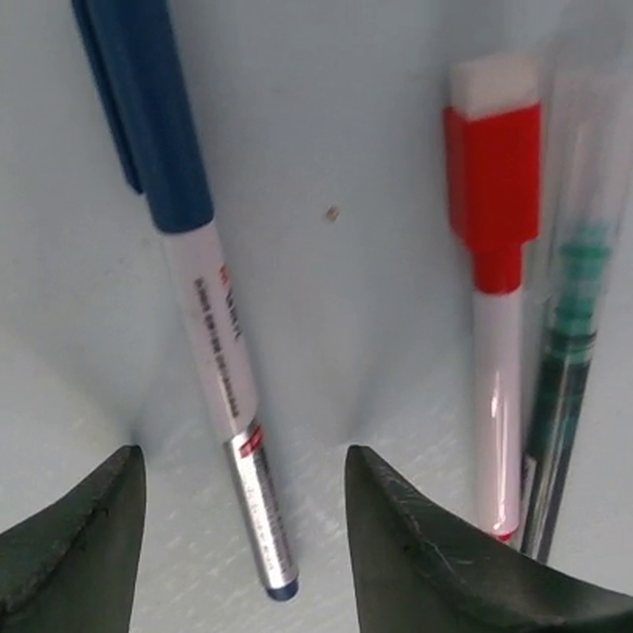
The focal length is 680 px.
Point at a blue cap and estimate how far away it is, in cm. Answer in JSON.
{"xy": [128, 62], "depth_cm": 10.1}
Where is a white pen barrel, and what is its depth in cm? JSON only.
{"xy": [498, 310], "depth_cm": 13.0}
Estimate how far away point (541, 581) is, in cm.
7.6
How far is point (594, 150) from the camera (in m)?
0.123
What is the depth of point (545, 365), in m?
0.143
